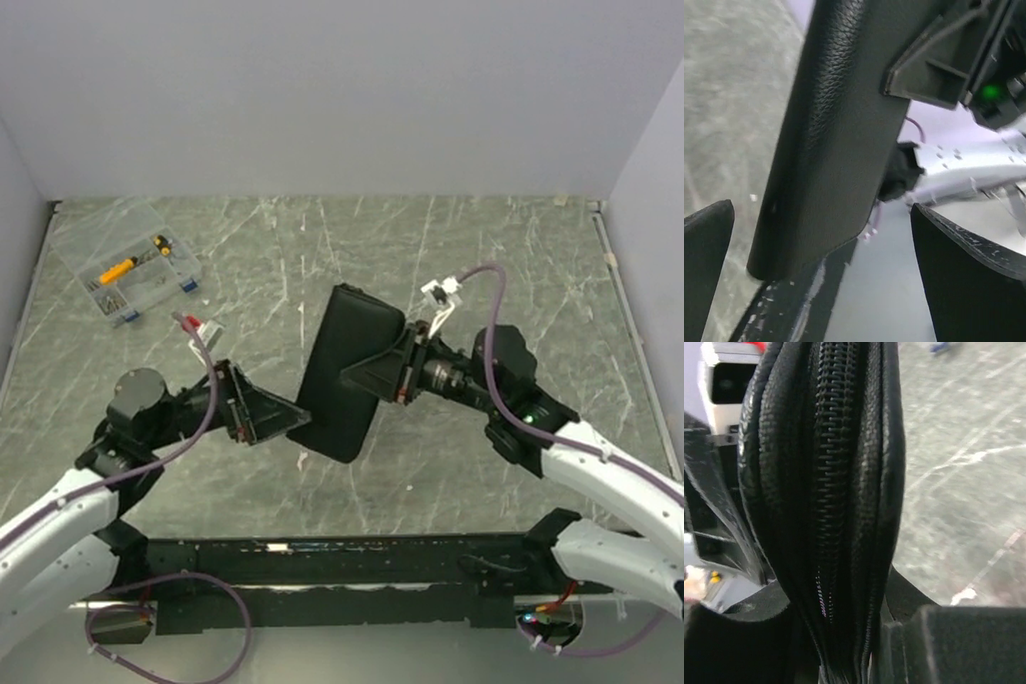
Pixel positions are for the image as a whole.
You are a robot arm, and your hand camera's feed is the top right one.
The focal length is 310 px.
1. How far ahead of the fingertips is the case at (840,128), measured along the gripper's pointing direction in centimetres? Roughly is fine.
roughly 3 cm
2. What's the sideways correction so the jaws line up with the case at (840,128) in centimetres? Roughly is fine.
right by 1 cm
